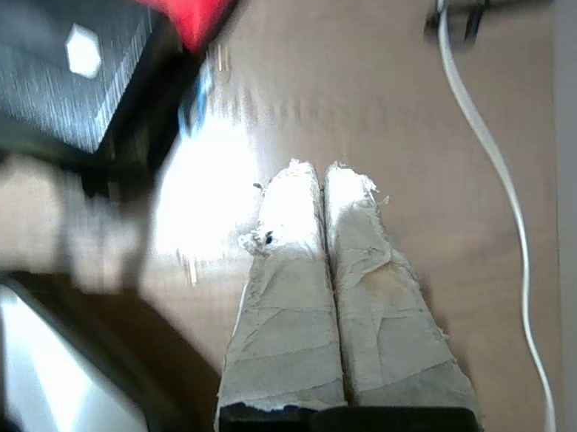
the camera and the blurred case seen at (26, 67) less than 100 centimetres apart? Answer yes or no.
Yes
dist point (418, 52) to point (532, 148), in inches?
They're about 7.8 inches apart.
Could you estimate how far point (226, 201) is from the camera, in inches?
Approximately 24.9 inches.
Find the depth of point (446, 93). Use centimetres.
I'd say 64.0 centimetres.
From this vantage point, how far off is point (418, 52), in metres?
Somewhere near 0.642 metres.
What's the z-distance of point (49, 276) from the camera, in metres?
0.629 metres from the camera.
